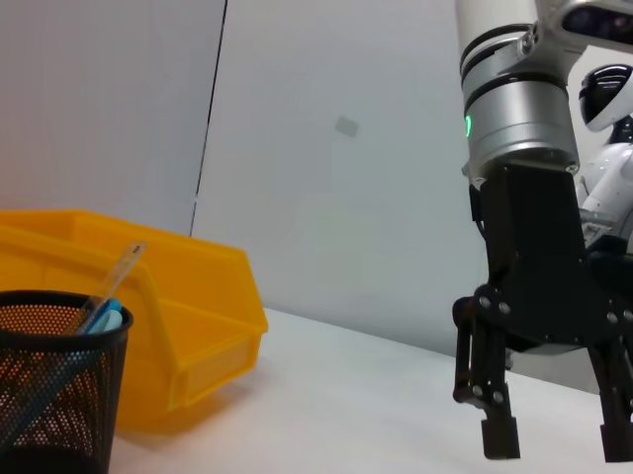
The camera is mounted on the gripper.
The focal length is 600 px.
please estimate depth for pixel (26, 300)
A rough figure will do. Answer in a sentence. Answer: From the viewpoint of this photo, pixel (26, 300) is 347 mm away.
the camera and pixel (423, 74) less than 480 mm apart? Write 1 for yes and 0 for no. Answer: 0
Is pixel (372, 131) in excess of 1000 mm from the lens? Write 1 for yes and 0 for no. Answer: 0
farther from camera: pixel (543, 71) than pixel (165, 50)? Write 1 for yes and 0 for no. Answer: 0
